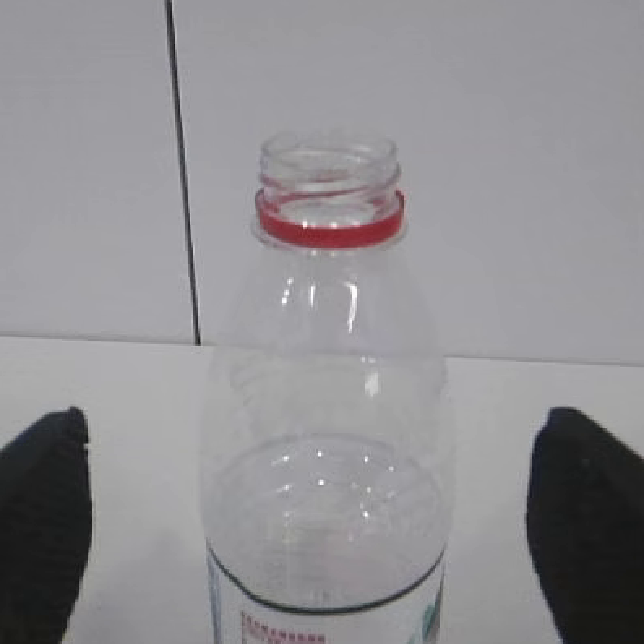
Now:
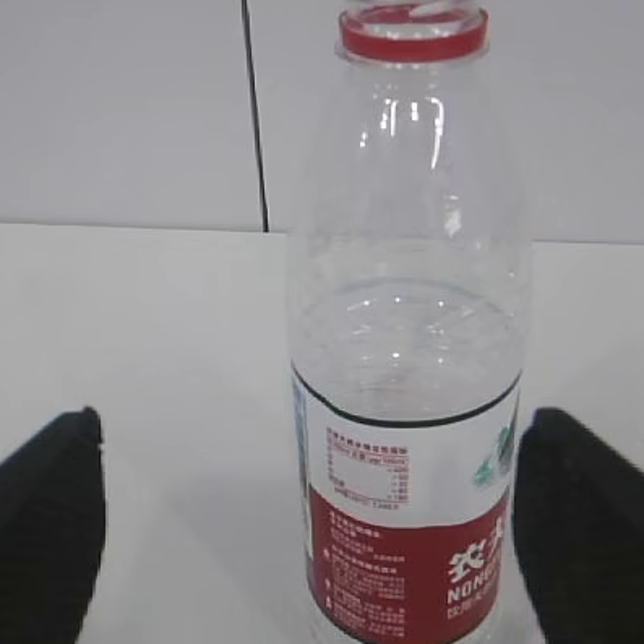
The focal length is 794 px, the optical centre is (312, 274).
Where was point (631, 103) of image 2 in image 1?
[554, 227]
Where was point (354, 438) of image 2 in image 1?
[269, 625]
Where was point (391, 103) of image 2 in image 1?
[307, 285]
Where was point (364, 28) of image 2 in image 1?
[280, 212]
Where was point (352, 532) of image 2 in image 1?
out of view
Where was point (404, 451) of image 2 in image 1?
[322, 639]
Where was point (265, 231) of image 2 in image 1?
[196, 343]
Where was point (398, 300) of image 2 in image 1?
[316, 480]
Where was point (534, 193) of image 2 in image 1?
[463, 310]
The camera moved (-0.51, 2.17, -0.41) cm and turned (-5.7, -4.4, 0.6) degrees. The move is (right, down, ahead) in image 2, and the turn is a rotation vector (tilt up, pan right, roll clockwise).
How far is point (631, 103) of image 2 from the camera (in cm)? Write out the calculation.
In image 1: (554, 227)
Lens distortion: small
Corrected for the turn = (554, 227) rotated by (5.7, 4.4, -0.6) degrees = (625, 142)
Disparity in y = 142 - 103 = 39 px
Pixels from centre = 142 - 274 = -132 px
Depth = (focal length * move down - pixels from centre * move ahead) / disparity = (794 * 2.17 - (-132) * (-0.41)) / 39 = (1722.98 - 54.12) / 39 = 1668.86 / 39 = 42.8 cm
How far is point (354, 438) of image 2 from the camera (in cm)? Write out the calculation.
In image 1: (269, 625)
Lens distortion: small
Corrected for the turn = (269, 625) rotated by (5.7, 4.4, -0.6) degrees = (334, 534)
Disparity in y = 534 - 438 = 96 px
Pixels from centre = 534 - 274 = 260 px
Depth = (focal length * move down - pixels from centre * move ahead) / disparity = (794 * 2.17 - 260 * (-0.41)) / 96 = (1722.98 - (-106.6)) / 96 = 1829.58 / 96 = 19.1 cm
